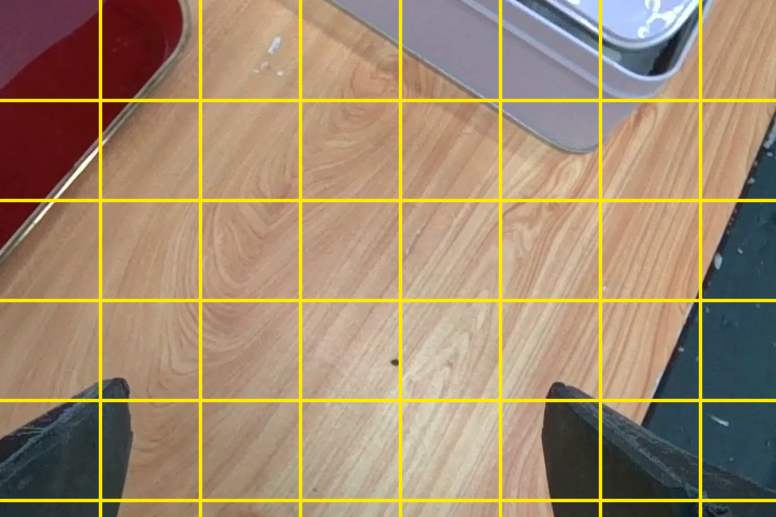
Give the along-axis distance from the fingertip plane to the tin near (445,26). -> The axial distance from the jaws to the tin near (445,26) is 20.8 cm.
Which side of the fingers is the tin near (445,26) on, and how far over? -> The lateral move that lines the hand up with the tin near (445,26) is 4.2 cm right.
